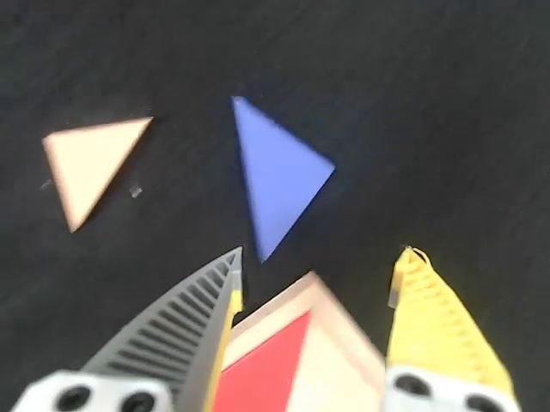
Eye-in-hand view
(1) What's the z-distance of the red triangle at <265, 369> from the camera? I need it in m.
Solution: 0.180
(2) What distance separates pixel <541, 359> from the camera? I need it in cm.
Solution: 21.7
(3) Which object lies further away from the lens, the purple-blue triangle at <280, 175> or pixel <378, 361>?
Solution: pixel <378, 361>
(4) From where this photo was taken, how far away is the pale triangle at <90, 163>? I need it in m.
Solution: 0.143
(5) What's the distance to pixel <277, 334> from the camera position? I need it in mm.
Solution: 176
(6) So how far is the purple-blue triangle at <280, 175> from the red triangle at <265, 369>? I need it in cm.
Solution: 9.1
